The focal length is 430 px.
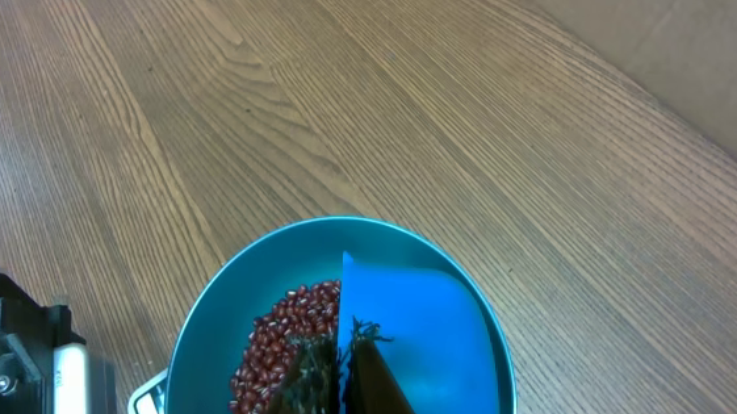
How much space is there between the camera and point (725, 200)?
33.0 cm

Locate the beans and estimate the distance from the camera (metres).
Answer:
(277, 348), 0.255 metres

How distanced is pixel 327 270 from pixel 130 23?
0.389 metres

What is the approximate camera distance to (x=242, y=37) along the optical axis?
1.426ft

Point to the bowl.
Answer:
(202, 348)

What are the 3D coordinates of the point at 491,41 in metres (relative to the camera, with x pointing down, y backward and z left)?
(-0.158, -0.408, -0.117)

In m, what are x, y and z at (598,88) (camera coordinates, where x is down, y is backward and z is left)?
(-0.104, -0.378, -0.201)

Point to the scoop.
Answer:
(419,341)

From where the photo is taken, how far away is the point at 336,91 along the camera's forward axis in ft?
1.304

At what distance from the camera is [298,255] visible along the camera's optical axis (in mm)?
257

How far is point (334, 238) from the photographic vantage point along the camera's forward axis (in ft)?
0.814

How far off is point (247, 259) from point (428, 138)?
0.201 m

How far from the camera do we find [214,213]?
355 millimetres

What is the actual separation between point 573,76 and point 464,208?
0.164 metres

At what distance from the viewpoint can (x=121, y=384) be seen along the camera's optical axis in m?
0.306

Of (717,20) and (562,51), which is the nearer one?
(717,20)

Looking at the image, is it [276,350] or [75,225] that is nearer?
[276,350]

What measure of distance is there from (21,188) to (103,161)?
8.0 centimetres

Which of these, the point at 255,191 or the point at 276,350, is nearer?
the point at 276,350

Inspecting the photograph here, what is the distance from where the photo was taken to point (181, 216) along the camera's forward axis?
356mm
